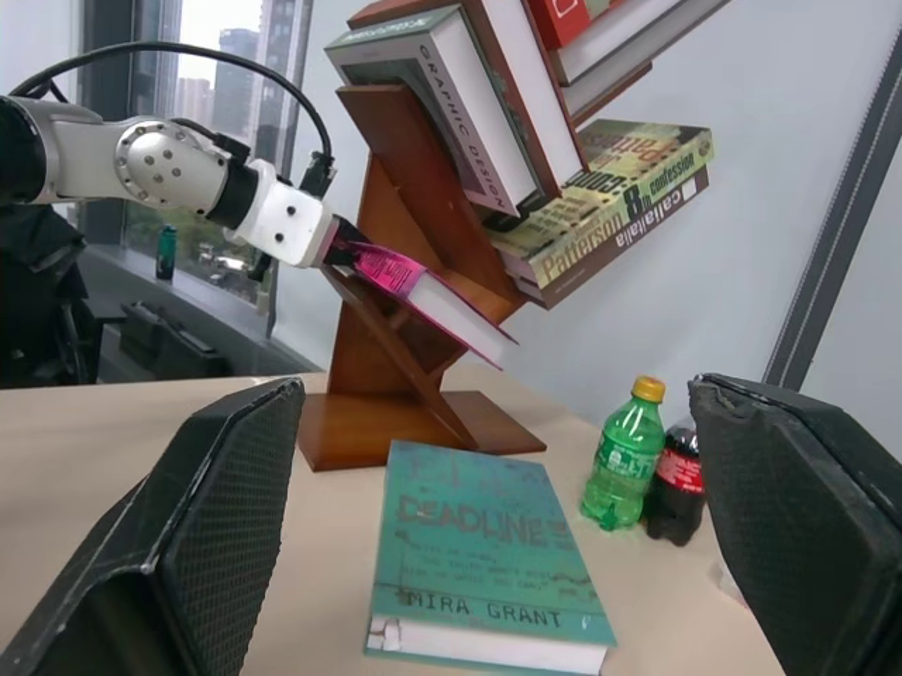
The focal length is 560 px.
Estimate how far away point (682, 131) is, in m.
0.565
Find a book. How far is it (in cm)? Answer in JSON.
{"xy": [484, 583], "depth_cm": 38.9}
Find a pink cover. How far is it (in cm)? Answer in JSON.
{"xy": [386, 268], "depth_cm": 45.7}
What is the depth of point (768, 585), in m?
0.076
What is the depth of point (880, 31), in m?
0.686
